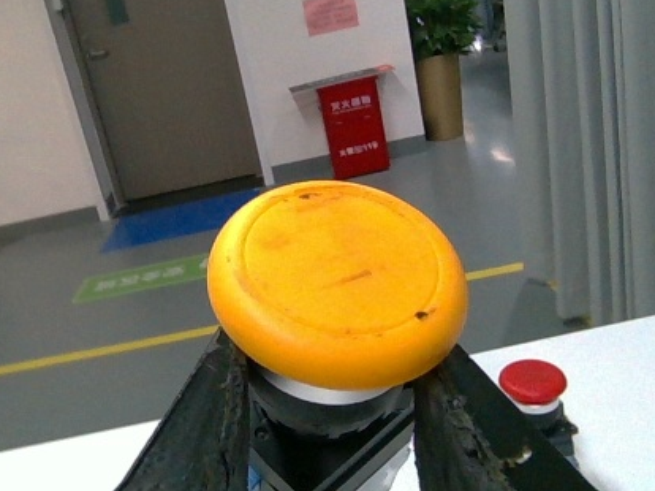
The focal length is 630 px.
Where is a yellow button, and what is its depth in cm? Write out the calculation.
Pixel: (336, 281)
Edges: (209, 255), (465, 314)
Apparent size = sqrt((465 - 209)^2 + (314 - 255)^2) = 263 px
Real size: about 3.6 cm
Depth = focal length * real size / apparent size = 630 * 3.6 / 263 = 8.6 cm
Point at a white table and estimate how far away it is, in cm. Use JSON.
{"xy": [638, 399], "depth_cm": 45.2}
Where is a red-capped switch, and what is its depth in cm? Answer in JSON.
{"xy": [535, 390], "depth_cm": 37.0}
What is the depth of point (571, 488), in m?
0.065
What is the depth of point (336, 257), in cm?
8.7
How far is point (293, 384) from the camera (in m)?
0.084
